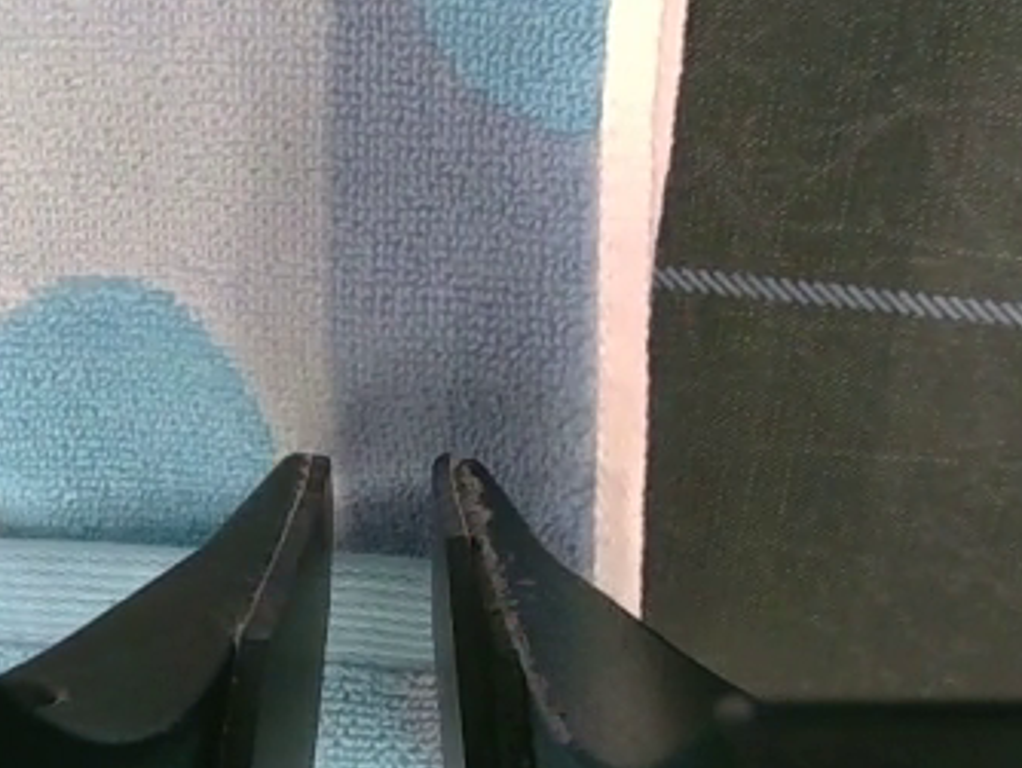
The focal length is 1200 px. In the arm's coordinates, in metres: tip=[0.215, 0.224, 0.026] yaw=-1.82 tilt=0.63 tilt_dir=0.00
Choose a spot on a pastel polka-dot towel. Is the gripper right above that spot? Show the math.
Pastel polka-dot towel: pixel (22, 78)
Going straight down, the gripper lands at: (389, 475)
Gap right in the image ~ -0.046 m
Gap up in the image ~ 0.051 m
Image right, in the arm's axes = (cos(yaw), sin(yaw)) = (cos(-1.82), sin(-1.82)) = (-0.247, -0.969)
Image up, in the arm's axes = (-sin(yaw), cos(yaw)) = (0.969, -0.247)
Move = gap right * image right + gap up * image up = -0.046 * (-0.247, -0.969) + 0.051 * (0.969, -0.247) = (0.061, 0.032) m
Goal = tip + move = (0.215, 0.224) + (0.061, 0.032) = (0.276, 0.256) m
Distance to move = sqrt(0.061**2 + 0.032**2) = 0.069 m
Lined up (within 0.02 m)? 0.069 >= 0.02, so no
